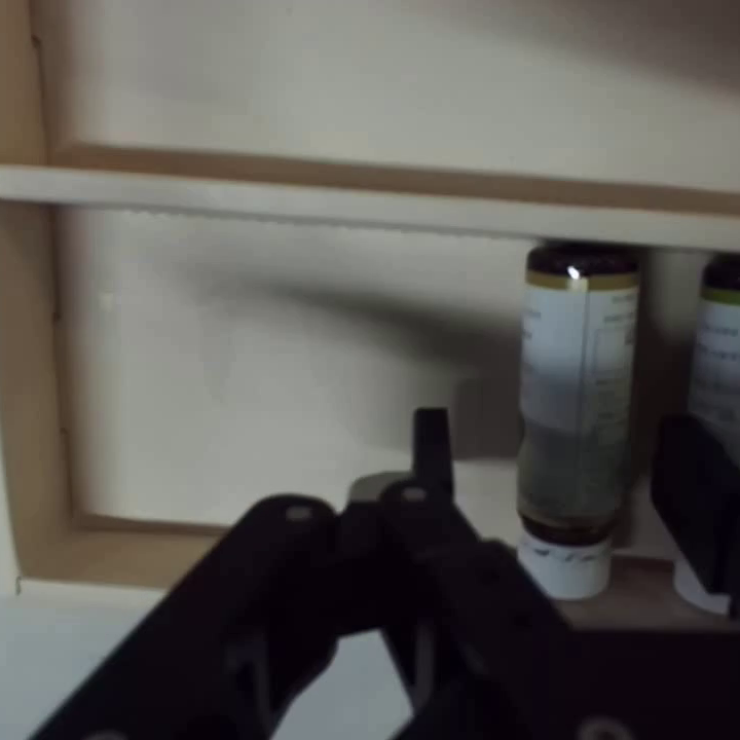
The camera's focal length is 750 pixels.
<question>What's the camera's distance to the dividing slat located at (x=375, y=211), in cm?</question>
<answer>Estimated at 16.2 cm.</answer>
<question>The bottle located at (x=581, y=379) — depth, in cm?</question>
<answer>Roughly 16.2 cm.</answer>
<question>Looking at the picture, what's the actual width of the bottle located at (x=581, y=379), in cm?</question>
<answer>Around 2.4 cm across.</answer>
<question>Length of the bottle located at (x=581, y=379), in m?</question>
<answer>Looks like 0.082 m.</answer>
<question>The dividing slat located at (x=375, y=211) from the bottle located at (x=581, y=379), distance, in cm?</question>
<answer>Estimated: 5.7 cm.</answer>
